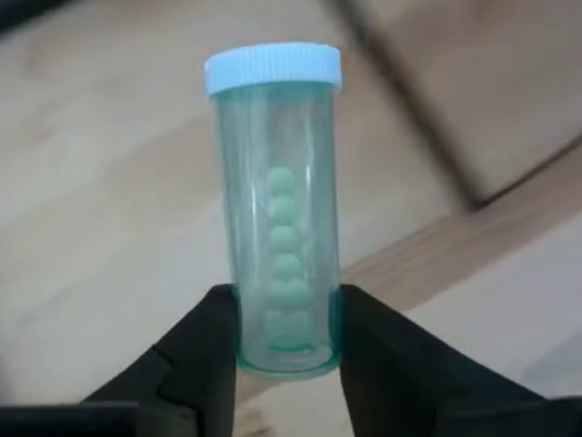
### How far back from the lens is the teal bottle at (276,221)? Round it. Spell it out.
four inches

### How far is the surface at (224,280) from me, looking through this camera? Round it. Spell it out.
nine inches

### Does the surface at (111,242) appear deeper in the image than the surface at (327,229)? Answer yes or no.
yes

